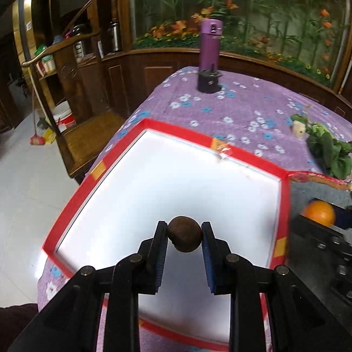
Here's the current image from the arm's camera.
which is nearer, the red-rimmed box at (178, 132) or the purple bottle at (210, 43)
red-rimmed box
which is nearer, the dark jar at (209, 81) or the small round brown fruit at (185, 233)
small round brown fruit
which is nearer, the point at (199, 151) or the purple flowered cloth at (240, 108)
point at (199, 151)
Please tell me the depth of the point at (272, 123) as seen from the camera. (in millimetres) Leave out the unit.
344
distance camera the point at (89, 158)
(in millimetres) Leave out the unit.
651
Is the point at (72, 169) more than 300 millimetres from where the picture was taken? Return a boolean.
true
